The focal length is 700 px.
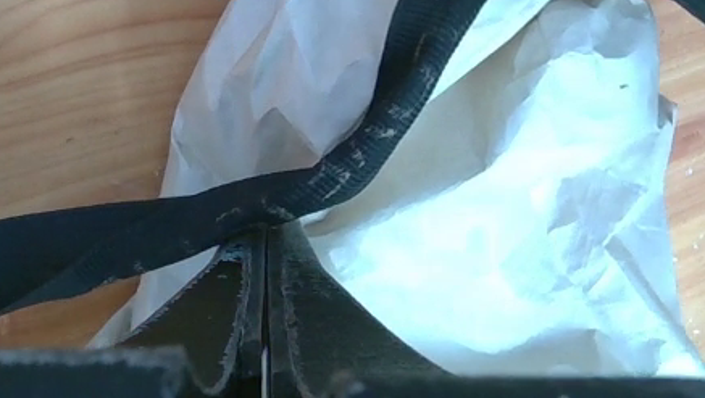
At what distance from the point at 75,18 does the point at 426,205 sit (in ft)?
0.269

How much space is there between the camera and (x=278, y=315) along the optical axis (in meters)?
0.089

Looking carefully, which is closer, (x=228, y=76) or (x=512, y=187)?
(x=228, y=76)

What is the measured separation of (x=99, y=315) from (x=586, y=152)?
4.81 inches

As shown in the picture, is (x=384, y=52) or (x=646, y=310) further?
(x=646, y=310)

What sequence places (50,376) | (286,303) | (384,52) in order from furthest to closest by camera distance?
(384,52) > (286,303) > (50,376)

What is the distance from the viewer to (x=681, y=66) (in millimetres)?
235

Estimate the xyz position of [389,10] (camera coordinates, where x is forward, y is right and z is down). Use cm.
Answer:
(11.6, 0.6, -3.2)

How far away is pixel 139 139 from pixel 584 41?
97 mm

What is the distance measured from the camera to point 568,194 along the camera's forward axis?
16.2 cm

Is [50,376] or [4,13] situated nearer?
[50,376]

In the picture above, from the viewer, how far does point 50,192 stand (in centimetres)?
15.1

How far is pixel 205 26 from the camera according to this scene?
0.492ft

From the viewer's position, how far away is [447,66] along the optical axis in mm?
126

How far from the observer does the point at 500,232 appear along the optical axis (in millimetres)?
164

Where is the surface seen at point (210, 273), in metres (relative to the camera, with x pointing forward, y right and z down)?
(0.103, -0.021, 0.011)

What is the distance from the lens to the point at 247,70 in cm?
12.1

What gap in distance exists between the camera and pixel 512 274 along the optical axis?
0.172m

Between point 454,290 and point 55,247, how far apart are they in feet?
0.300

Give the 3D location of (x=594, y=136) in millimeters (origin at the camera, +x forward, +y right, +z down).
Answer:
(153, 50, -14)

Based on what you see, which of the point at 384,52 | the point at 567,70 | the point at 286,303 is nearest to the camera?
the point at 286,303

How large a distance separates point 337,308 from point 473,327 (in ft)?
0.296

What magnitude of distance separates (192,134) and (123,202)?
32mm
